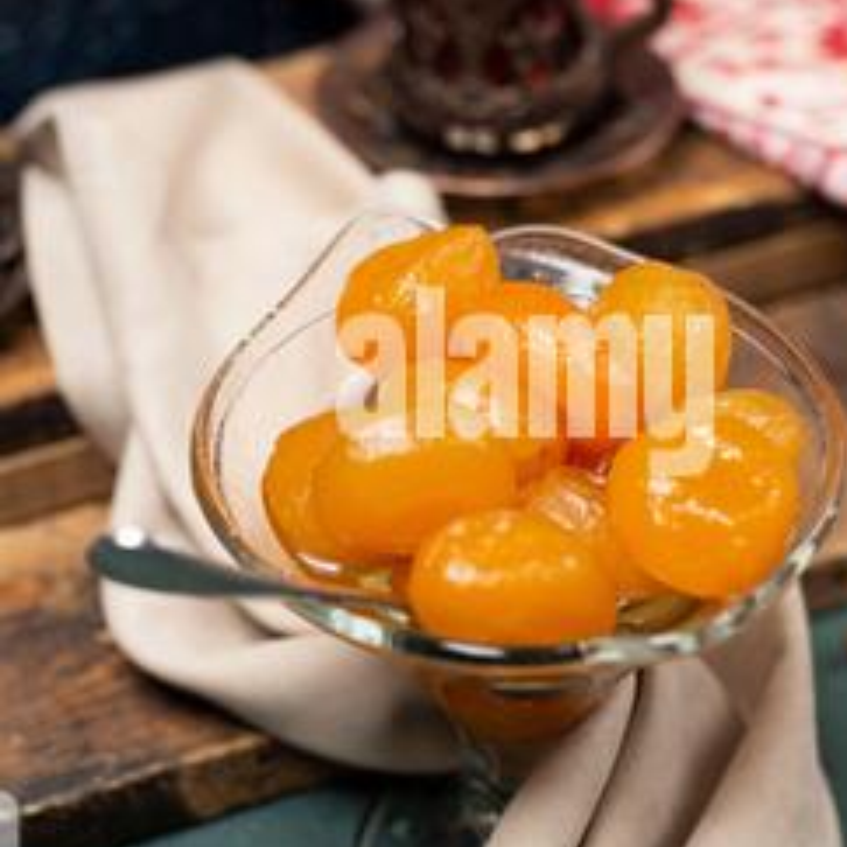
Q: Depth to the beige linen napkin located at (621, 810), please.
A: 69.4 cm.
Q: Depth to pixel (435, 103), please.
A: 87.4 cm.
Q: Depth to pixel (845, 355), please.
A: 87.4 cm.
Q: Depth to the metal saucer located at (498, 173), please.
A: 86.9 cm.
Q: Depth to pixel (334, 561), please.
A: 64.8 cm.
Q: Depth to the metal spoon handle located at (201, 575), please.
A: 62.8 cm.
